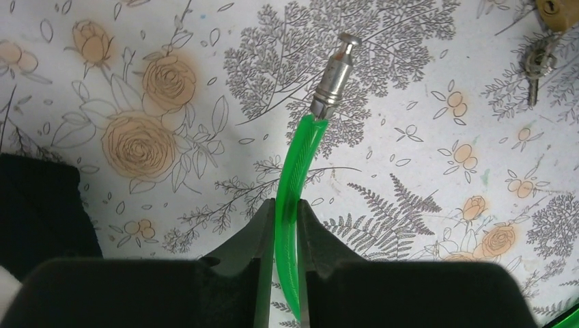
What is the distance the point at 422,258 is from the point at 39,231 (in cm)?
23.2

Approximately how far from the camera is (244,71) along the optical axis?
156 millimetres

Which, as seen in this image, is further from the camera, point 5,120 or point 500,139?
point 500,139

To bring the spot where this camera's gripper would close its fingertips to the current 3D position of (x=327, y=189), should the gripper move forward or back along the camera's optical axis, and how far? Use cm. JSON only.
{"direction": "forward", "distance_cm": 3.6}

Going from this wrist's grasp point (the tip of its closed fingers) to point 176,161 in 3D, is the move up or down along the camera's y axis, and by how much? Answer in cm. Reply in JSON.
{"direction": "up", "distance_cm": 2.2}

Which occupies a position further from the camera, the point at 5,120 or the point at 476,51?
the point at 476,51

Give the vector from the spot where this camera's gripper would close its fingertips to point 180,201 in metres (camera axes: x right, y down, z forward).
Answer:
(-0.064, 0.002, 0.027)

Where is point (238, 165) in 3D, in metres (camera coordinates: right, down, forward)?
(-0.031, -0.001, 0.173)

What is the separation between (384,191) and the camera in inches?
7.54

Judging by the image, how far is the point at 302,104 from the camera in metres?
0.17

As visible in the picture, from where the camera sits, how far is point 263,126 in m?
0.17

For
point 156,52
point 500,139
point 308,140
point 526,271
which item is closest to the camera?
point 308,140

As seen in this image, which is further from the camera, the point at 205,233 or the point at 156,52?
the point at 205,233

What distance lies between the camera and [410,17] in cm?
15.8

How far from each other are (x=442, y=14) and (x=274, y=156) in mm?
121

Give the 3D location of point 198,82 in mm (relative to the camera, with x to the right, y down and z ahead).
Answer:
(-49, -45, 155)

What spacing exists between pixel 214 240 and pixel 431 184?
147 mm

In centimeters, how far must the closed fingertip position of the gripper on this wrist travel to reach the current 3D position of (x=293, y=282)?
4.3

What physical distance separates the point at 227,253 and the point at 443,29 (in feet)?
0.54

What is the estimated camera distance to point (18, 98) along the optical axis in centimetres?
14.7

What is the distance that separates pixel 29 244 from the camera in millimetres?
133

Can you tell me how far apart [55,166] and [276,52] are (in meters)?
0.13

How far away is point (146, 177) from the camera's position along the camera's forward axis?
0.17 metres

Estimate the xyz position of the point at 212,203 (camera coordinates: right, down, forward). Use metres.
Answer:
(-0.048, 0.022, 0.179)

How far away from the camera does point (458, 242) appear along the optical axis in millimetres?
213

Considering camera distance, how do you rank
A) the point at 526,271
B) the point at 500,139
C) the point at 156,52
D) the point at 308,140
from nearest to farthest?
the point at 308,140
the point at 156,52
the point at 500,139
the point at 526,271

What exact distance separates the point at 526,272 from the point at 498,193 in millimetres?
83
